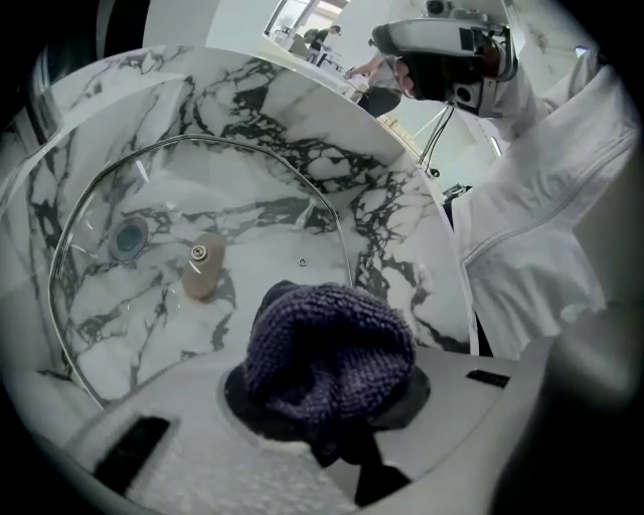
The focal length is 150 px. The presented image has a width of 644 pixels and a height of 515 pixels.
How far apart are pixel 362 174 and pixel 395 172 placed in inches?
2.29

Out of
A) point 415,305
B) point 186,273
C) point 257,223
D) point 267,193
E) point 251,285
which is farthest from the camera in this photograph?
point 267,193

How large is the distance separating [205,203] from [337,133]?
0.202 meters

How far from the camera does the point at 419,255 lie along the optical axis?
0.345 ft

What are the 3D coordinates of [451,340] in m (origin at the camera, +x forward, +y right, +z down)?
(0.062, 0.071, 0.047)

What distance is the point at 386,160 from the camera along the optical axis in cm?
18.8

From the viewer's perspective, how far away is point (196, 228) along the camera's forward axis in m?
0.157

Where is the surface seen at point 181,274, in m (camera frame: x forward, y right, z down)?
(0.132, -0.154, 0.020)

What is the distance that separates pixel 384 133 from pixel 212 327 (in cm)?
30.6

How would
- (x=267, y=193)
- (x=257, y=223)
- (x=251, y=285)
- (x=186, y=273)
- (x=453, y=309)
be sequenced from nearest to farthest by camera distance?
(x=453, y=309) < (x=186, y=273) < (x=251, y=285) < (x=257, y=223) < (x=267, y=193)

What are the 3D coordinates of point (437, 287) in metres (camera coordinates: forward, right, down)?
(0.083, 0.075, 0.020)

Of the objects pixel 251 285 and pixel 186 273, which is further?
pixel 251 285

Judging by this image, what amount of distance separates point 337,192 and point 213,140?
236mm

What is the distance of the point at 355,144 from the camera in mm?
178

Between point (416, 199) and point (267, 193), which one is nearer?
point (416, 199)

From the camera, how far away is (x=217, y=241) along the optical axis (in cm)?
15.5

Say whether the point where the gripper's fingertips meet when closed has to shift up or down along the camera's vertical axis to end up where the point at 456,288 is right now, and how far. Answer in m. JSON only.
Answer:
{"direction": "up", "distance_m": 0.034}

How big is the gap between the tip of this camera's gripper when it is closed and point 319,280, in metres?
0.103

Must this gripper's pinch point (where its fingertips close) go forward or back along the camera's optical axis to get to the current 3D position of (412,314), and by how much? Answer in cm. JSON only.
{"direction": "back", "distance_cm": 1.9}

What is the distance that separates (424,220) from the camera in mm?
112

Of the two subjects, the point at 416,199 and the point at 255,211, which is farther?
the point at 255,211

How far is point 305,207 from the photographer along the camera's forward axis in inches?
9.98

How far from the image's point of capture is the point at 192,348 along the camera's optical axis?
4.40 inches

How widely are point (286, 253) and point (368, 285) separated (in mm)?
117

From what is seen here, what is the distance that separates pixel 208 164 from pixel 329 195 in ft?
0.703

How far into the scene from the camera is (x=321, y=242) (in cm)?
24.0

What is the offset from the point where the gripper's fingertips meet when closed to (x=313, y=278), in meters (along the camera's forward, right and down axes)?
(0.099, -0.019, -0.022)
